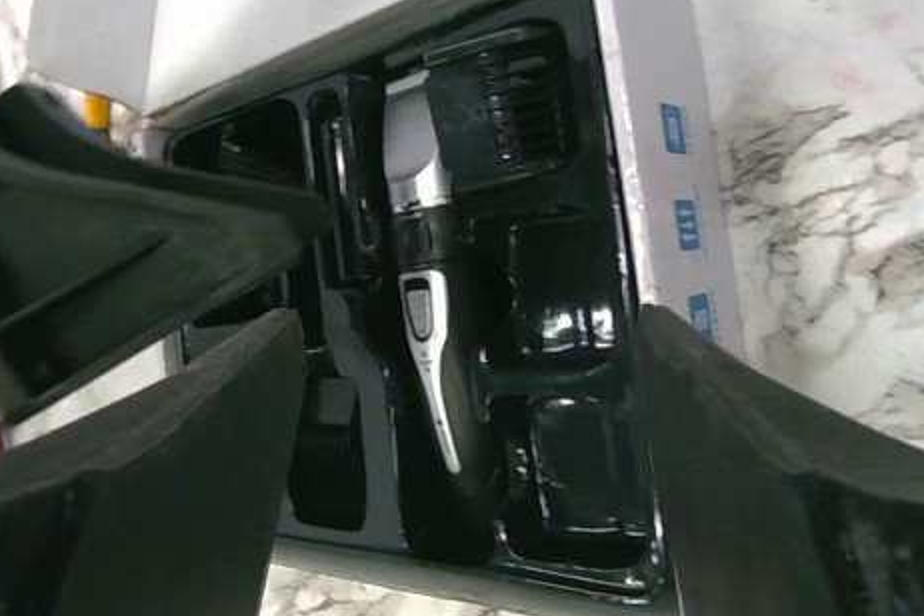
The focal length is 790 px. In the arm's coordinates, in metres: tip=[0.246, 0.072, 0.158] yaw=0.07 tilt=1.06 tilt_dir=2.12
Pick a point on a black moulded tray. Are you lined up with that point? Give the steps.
Black moulded tray: at (585, 527)
Spot straight below the gripper: (757, 283)
Offset right in the image ≈ -0.039 m
Offset up in the image ≈ -0.076 m
Image right, in the arm's axes = (cos(yaw), sin(yaw)) = (cos(0.07), sin(0.07)) = (0.998, 0.070)
Image up, in the arm's axes = (-sin(yaw), cos(yaw)) = (-0.070, 0.998)
Move = offset right * image right + offset up * image up = -0.039 * (0.998, 0.070) + (-0.076) * (-0.070, 0.998) = (-0.034, -0.079) m
New position = tip + move = (0.246, 0.072) + (-0.034, -0.079) = (0.212, -0.007) m
Length of the move = sqrt((-0.034)^2 + (-0.079)^2) = 0.086 m
Lined up (within 0.02 m)? 0.086 >= 0.02, so no
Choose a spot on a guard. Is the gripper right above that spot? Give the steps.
Guard: at (511, 97)
Spot straight below the gripper: (757, 283)
Offset right in the image ≈ -0.062 m
Offset up in the image ≈ 0.062 m
Image right, in the arm's axes = (cos(yaw), sin(yaw)) = (cos(0.07), sin(0.07)) = (0.998, 0.070)
Image up, in the arm's axes = (-sin(yaw), cos(yaw)) = (-0.070, 0.998)
Move = offset right * image right + offset up * image up = -0.062 * (0.998, 0.070) + 0.062 * (-0.070, 0.998) = (-0.066, 0.058) m
New position = tip + move = (0.246, 0.072) + (-0.066, 0.058) = (0.180, 0.130) m
Length of the move = sqrt((-0.066)^2 + 0.058^2) = 0.088 m
Lined up (within 0.02 m)? 0.088 >= 0.02, so no
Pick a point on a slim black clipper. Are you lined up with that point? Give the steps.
Slim black clipper: at (425, 317)
Spot straight below the gripper: (757, 283)
Offset right in the image ≈ -0.104 m
Offset up in the image ≈ -0.013 m
Image right, in the arm's axes = (cos(yaw), sin(yaw)) = (cos(0.07), sin(0.07)) = (0.998, 0.070)
Image up, in the arm's axes = (-sin(yaw), cos(yaw)) = (-0.070, 0.998)
Move = offset right * image right + offset up * image up = -0.104 * (0.998, 0.070) + (-0.013) * (-0.070, 0.998) = (-0.103, -0.020) m
New position = tip + move = (0.246, 0.072) + (-0.103, -0.020) = (0.143, 0.052) m
Length of the move = sqrt((-0.103)^2 + (-0.020)^2) = 0.105 m
Lined up (within 0.02 m)? 0.105 >= 0.02, so no
